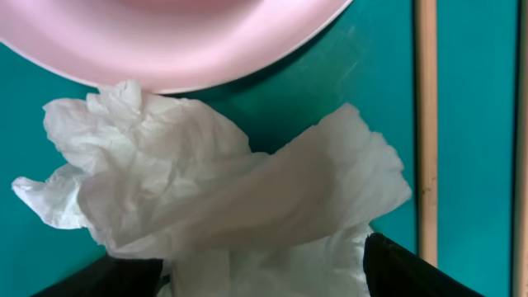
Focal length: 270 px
Input: Is it true that the part of the plate at column 165, row 41 is anywhere but the right half of the image?
Output: yes
Input: If this photo were rotated a quarter turn clockwise, which part would the plate at column 165, row 41 end up in, top or bottom?
Output: top
